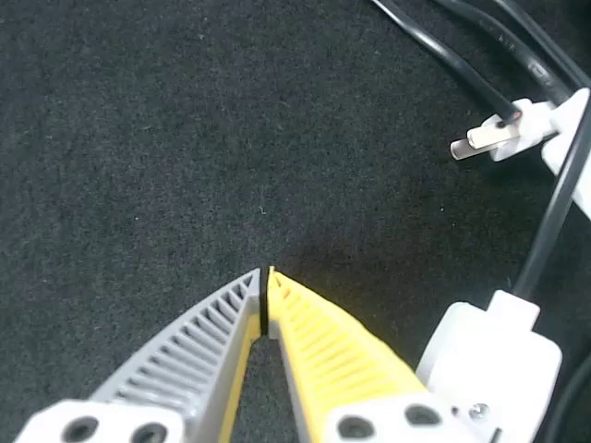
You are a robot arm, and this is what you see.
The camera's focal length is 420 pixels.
Please tell me the depth of the spot at (309, 84) as seen from the camera. In centimetres, please. Roughly is fine. Use a full sentence. The spot at (309, 84) appears at a camera distance of 15 centimetres.
The plug located at (489, 137): more than 30 centimetres from the lens or not? Yes or no? No
How far is the plug located at (489, 137) away from the spot at (340, 137), in centimetres? Roughly is fine. Use a full sentence. Measured point to point, the plug located at (489, 137) and the spot at (340, 137) are 5 centimetres apart.
Let me check the distance from the white socket block located at (489, 361) to the spot at (102, 310). In centimetres, please. Roughly is fine. Use a full sentence. The white socket block located at (489, 361) and the spot at (102, 310) are 12 centimetres apart.
How far from the camera would you say the white socket block located at (489, 361) is, in centimetres? Roughly is fine. Use a full sentence. Measured from the camera, the white socket block located at (489, 361) is 11 centimetres away.
camera to the spot at (299, 92) distance pls
In centimetres, please. Roughly is fine. Use a full sentence. The distance between the lens and the spot at (299, 92) is 15 centimetres.
Distance of the spot at (309, 84) relative to the spot at (553, 391), in centimetres? Roughly is fine. Use a full sentence. From the spot at (553, 391) to the spot at (309, 84) it is 13 centimetres.
